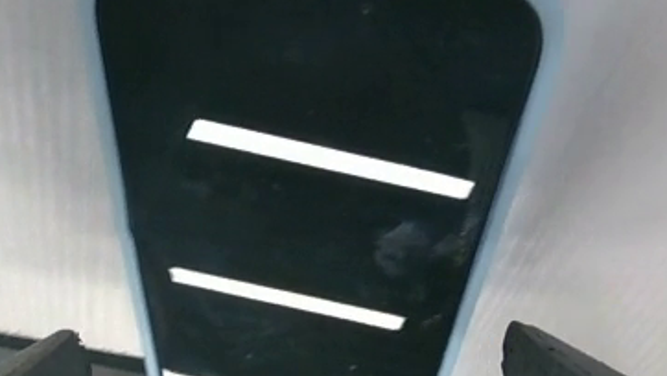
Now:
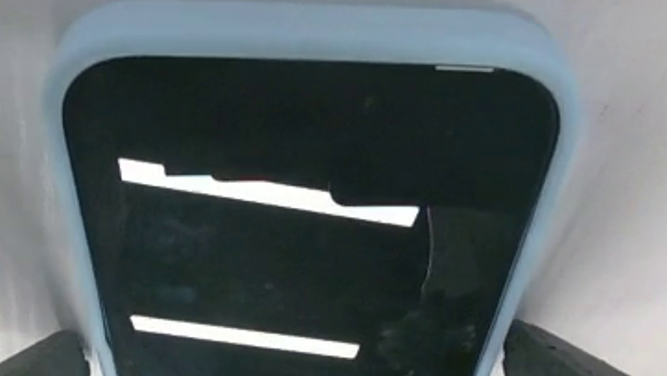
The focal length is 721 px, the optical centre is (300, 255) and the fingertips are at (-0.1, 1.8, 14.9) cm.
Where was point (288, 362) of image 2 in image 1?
[292, 264]
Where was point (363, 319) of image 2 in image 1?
[361, 226]
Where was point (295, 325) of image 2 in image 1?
[299, 228]
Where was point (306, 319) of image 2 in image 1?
[309, 223]
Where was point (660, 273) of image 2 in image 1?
[654, 206]
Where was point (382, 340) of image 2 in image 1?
[378, 248]
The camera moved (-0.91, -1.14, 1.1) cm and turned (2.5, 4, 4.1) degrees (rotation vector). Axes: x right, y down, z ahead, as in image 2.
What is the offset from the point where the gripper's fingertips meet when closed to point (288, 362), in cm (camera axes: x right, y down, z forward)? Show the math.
Match in image 1: (292, 264)
Lens distortion: small
Without the rotation = (292, 264) rotated by (-2.5, -4, -4.1) degrees = (243, 298)
Parallax in y = 298 − 362 = -64 px
Pixels from centre = 298 − 255 = 43 px
Depth = (focal length × move down − pixels from centre × move ahead) / parallax = (721 × (-1.14) − 43 × 1.1) / (-64) = (-821.94 − 47.3) / (-64) = -869.24 / (-64) = 13.6 cm
Right of the camera = (x − centre x) × depth / focal length = (288 − 300) × 13.6 / 721 = -0.2 cm
Down from the camera = (y − centre y) × depth / focal length = (362 − 255) × 13.6 / 721 = 2.0 cm
From the fingertips = (right, down, depth) − fingertips = (-0.2, 2.0, 13.6) − (-0.1, 1.8, 14.9) = (-0.1, 0.2, -1.3) cm
Is that point where the fingertips would close? yes
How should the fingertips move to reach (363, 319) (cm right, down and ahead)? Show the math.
Match in image 1: (361, 226)
Lens distortion: small
Without the rotation = (361, 226) rotated by (-2.5, -4, -4.1) degrees = (309, 255)
Parallax in y = 255 − 319 = -64 px
Pixels from centre = 255 − 255 = 0 px
Depth = (focal length × move down − pixels from centre × move ahead) / parallax = (721 × (-1.14) − 0 × 1.1) / (-64) = (-821.94 − 0) / (-64) = -821.94 / (-64) = 12.8 cm
Right of the camera = (x − centre x) × depth / focal length = (363 − 300) × 12.8 / 721 = 1.1 cm
Down from the camera = (y − centre y) × depth / focal length = (319 − 255) × 12.8 / 721 = 1.1 cm
From the fingertips = (right, down, depth) − fingertips = (1.1, 1.1, 12.8) − (-0.1, 1.8, 14.9) = (1.2, -0.7, -2.1) cm
Is that point where the fingertips would close? no
